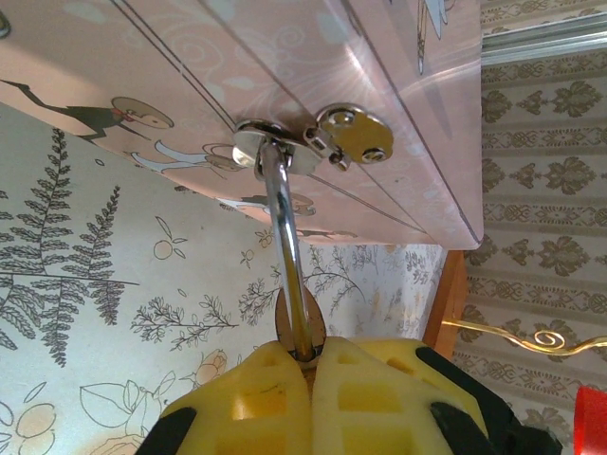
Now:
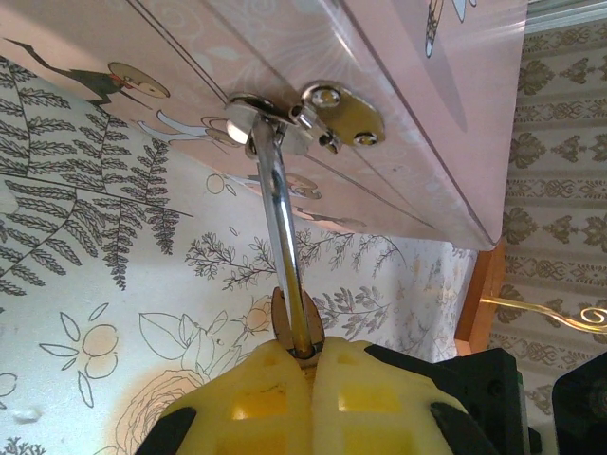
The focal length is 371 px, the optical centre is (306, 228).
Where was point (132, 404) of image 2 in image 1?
out of view
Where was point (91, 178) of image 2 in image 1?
[29, 262]
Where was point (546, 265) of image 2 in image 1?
[505, 286]
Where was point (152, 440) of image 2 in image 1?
on the gripper
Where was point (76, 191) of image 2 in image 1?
[12, 277]
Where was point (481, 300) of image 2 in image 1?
[443, 321]
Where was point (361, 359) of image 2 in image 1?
on the gripper
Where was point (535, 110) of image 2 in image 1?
[495, 137]
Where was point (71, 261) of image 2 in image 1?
[6, 346]
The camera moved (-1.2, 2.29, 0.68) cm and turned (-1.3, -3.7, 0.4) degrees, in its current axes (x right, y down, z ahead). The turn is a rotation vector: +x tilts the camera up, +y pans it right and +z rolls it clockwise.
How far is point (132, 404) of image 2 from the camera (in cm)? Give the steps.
Same point in image 1: out of view, so can't triangulate
Depth ≈ 12.4 cm
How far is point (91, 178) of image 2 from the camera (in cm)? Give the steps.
Same point in image 1: (29, 262)
Lens distortion: small
With the camera's turn undone = (29, 262) rotated by (1.3, 3.7, -0.4) degrees = (65, 254)
Parallax in y = 254 - 178 = 76 px
Pixels from centre = 254 - 228 = 26 px
Depth = (focal length · move down - pixels from centre · move ahead) / parallax = (371 · 2.29 - 26 · 0.68) / 76 = (849.59 - 17.68) / 76 = 831.91 / 76 = 10.9 cm
